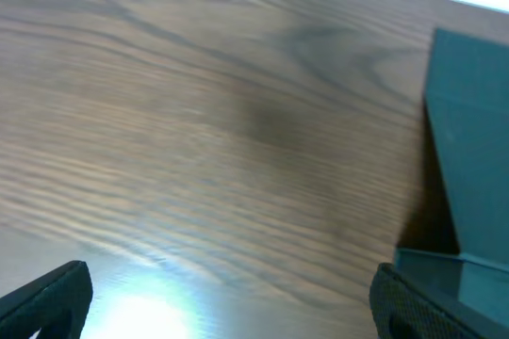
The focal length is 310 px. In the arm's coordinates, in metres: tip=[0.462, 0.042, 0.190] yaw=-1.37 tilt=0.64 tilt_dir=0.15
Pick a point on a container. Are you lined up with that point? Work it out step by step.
Container: at (482, 150)
Spot straight below the gripper: (218, 242)
Error right in the image: about 0.242 m
Error up in the image: about 0.086 m
Image right, in the arm's axes = (cos(yaw), sin(yaw)) = (cos(-1.37), sin(-1.37)) = (0.199, -0.980)
Image up, in the arm's axes = (-sin(yaw), cos(yaw)) = (0.980, 0.199)
Move = error right * image right + error up * image up = 0.242 * (0.199, -0.980) + 0.086 * (0.980, 0.199) = (0.132, -0.220) m
Goal = tip + move = (0.462, 0.042) + (0.132, -0.220) = (0.594, -0.178) m
Distance to move = sqrt(0.132^2 + (-0.220)^2) = 0.257 m
Lined up (within 0.02 m)? 0.257 >= 0.02, so no
